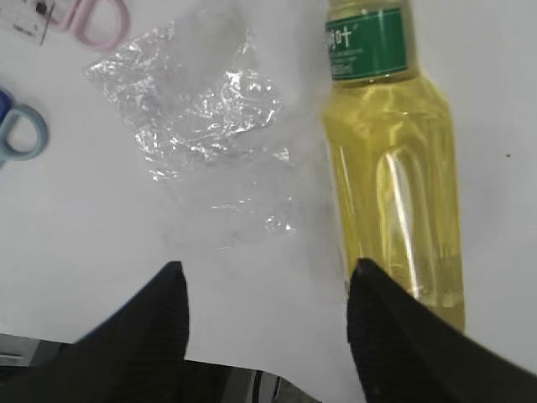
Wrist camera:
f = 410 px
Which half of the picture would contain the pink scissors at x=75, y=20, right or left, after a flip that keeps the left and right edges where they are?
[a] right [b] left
[b] left
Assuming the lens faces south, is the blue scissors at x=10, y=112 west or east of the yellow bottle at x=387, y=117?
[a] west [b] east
[b] east
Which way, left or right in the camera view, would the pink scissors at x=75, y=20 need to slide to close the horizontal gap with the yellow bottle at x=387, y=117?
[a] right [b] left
[a] right
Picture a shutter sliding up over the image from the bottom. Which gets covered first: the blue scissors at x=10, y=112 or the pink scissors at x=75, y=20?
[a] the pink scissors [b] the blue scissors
[b] the blue scissors
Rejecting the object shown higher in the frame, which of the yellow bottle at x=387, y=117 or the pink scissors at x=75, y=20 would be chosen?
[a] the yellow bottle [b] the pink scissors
[a] the yellow bottle
